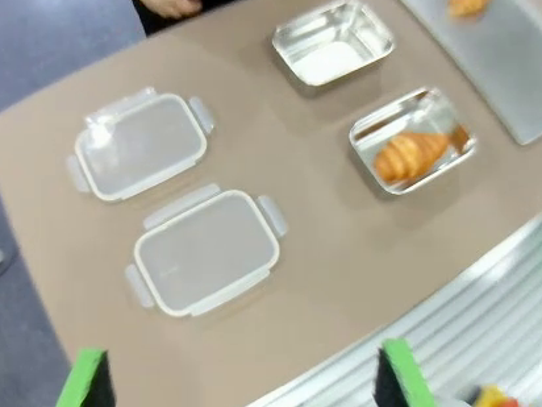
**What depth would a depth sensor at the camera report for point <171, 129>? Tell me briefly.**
Roughly 713 mm.

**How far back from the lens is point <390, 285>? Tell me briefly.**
About 666 mm from the camera.

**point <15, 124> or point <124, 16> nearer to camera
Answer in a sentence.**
Point <15, 124> sits closer.

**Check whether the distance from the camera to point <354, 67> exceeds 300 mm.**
Yep.

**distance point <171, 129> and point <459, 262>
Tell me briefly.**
~483 mm

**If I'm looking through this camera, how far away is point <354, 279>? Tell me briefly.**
Roughly 664 mm.

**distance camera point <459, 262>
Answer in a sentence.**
Its depth is about 685 mm.

